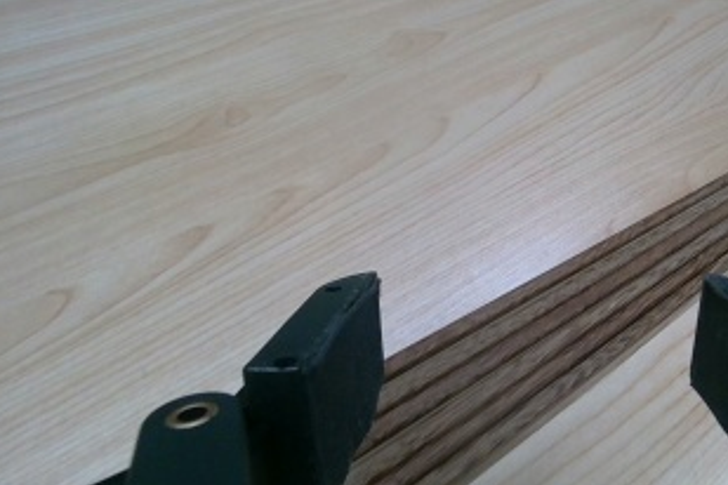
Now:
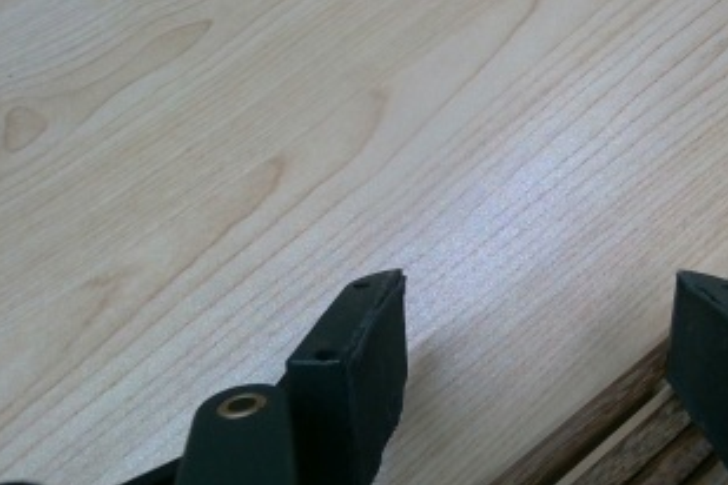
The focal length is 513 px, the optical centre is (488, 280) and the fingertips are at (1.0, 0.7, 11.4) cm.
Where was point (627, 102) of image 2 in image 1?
[584, 136]
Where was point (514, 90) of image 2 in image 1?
[521, 124]
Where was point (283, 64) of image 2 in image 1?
[388, 100]
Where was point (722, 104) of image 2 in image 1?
[636, 142]
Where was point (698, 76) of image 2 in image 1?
[624, 128]
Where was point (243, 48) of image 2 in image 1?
[365, 90]
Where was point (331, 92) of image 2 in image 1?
[416, 115]
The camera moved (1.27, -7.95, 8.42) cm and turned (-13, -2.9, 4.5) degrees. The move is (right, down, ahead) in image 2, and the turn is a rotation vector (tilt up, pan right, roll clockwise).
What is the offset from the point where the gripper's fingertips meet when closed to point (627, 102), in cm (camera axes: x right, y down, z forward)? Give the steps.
Match in image 1: (584, 136)
Lens distortion: small
With the camera's turn undone = (584, 136) rotated by (13, 2.9, -4.5) degrees = (604, -12)
Parallax in y = -12 - 102 = -114 px
Pixels from centre = -12 - 280 = -292 px
Depth = (focal length × move down - pixels from centre × move ahead) / parallax = (513 × (-7.95) - (-292) × 8.42) / (-114) = (-4078.35 - (-2458.64)) / (-114) = -1619.71 / (-114) = 14.2 cm
Right of the camera = (x - centre x) × depth / focal length = (627 - 488) × 14.2 / 513 = 3.8 cm
Down from the camera = (y - centre y) × depth / focal length = (102 - 280) × 14.2 / 513 = -4.9 cm
From the fingertips = (right, down, depth) - fingertips = (3.8, -4.9, 14.2) - (1.0, 0.7, 11.4) = (2.8, -5.6, 2.8) cm
Would the fingertips close on that exact spot? no
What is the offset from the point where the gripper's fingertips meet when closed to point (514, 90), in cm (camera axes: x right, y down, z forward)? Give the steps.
Match in image 1: (521, 124)
Lens distortion: small
With the camera's turn undone = (521, 124) rotated by (13, 2.9, -4.5) degrees = (533, -20)
Parallax in y = -20 - 90 = -110 px
Pixels from centre = -20 - 280 = -300 px
Depth = (focal length × move down - pixels from centre × move ahead) / parallax = (513 × (-7.95) - (-300) × 8.42) / (-110) = (-4078.35 - (-2526)) / (-110) = -1552.35 / (-110) = 14.1 cm
Right of the camera = (x - centre x) × depth / focal length = (514 - 488) × 14.1 / 513 = 0.7 cm
Down from the camera = (y - centre y) × depth / focal length = (90 - 280) × 14.1 / 513 = -5.2 cm
From the fingertips = (right, down, depth) - fingertips = (0.7, -5.2, 14.1) - (1.0, 0.7, 11.4) = (-0.3, -5.9, 2.7) cm
Would the fingertips close on that exact spot? no
